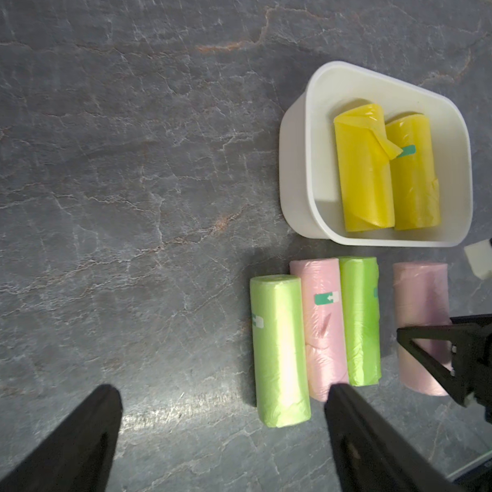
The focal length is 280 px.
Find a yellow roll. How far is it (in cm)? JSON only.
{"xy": [416, 183], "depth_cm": 32.0}
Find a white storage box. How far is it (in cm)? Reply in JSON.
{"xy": [345, 86], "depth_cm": 28.8}
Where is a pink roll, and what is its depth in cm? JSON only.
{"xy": [317, 272], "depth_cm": 27.2}
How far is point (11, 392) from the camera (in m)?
0.21
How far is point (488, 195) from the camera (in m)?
0.46
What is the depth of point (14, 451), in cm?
21.1
